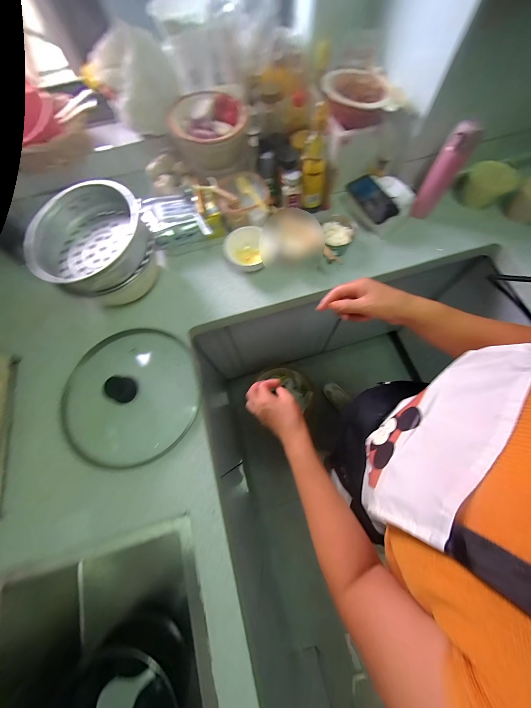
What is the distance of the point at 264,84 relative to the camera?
0.663 metres

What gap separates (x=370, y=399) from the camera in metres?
0.433

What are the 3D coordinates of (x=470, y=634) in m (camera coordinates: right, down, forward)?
(0.123, 0.168, 0.143)

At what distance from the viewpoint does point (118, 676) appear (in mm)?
510

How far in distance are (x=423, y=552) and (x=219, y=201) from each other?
0.786m

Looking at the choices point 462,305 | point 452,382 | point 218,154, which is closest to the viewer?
point 452,382

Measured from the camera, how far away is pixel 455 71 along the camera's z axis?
48.8 centimetres

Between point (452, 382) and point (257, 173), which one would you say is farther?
point (257, 173)

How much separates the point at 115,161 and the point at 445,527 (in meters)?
1.093

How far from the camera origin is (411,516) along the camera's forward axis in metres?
0.208

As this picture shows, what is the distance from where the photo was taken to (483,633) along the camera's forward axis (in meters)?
0.139

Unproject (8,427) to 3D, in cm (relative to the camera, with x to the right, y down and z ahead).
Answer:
(-59.6, 17.0, 55.3)

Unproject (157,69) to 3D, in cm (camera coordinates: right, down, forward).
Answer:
(-27.9, -73.3, 62.1)

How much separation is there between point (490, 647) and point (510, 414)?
0.163m

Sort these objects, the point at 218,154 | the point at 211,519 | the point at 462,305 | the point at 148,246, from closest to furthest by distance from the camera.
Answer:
the point at 211,519
the point at 148,246
the point at 218,154
the point at 462,305

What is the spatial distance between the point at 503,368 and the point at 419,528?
173mm

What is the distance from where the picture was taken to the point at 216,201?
26.03 inches

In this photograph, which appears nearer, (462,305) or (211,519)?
(211,519)

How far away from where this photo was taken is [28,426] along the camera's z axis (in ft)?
1.881

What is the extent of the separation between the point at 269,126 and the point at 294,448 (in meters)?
0.896

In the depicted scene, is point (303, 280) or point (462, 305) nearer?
point (303, 280)

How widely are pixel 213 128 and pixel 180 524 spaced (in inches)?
37.27

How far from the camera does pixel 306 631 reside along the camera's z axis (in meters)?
1.172
